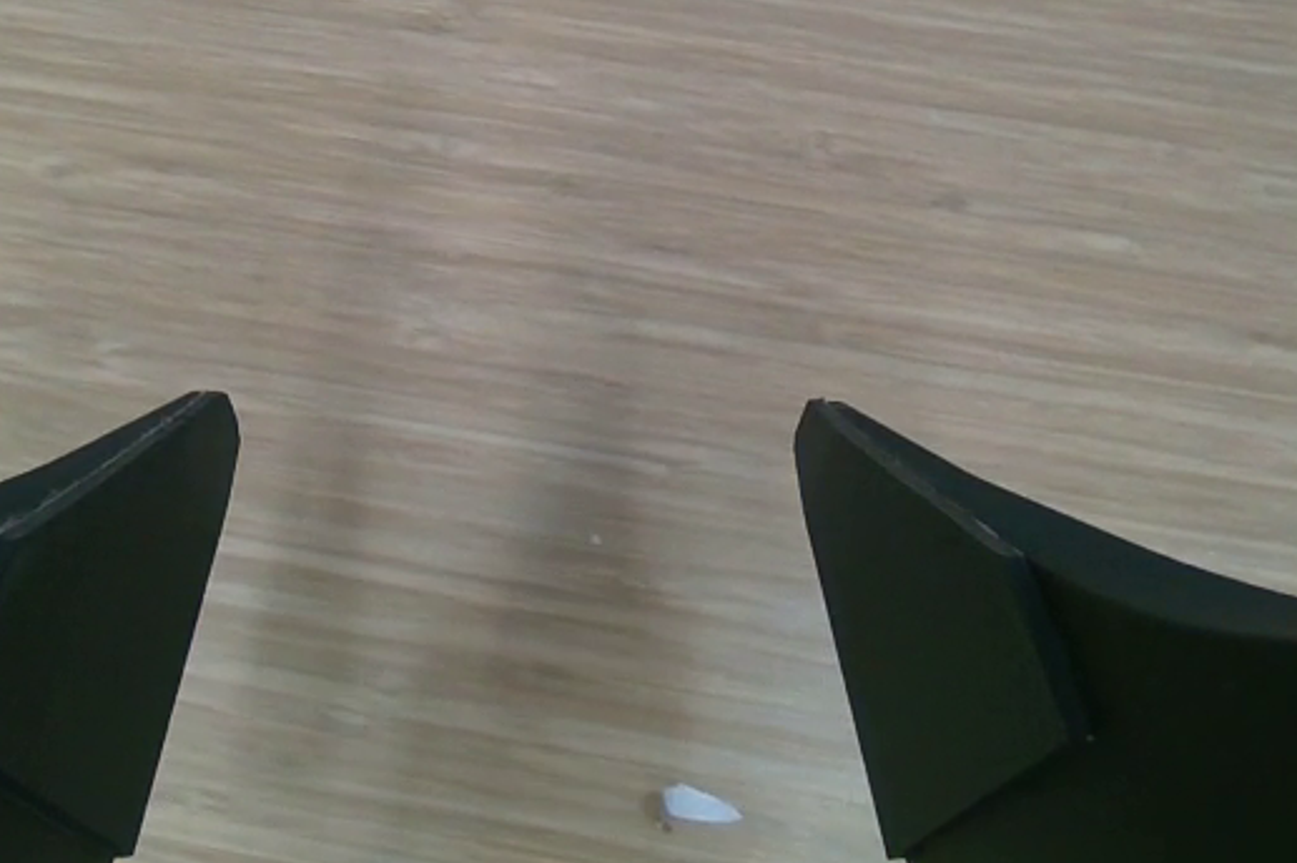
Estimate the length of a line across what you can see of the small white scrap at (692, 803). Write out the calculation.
Physical span ≈ 1.6 cm
Edges: (662, 800), (737, 809)
Apparent span = √((737 - 662)² + (809 - 800)²) = 76 px
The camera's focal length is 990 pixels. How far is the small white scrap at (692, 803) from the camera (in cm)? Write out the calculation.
Distance from the camera = focal length × physical span / apparent span = 990 × 1.6 / 76 = 20.8 cm
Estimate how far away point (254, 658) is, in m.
0.23
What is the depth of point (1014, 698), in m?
0.09
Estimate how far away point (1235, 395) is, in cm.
23.3
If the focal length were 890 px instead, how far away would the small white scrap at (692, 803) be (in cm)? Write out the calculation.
Distance from the camera = focal length × physical span / apparent span = 890 × 1.6 / 76 = 18.7 cm
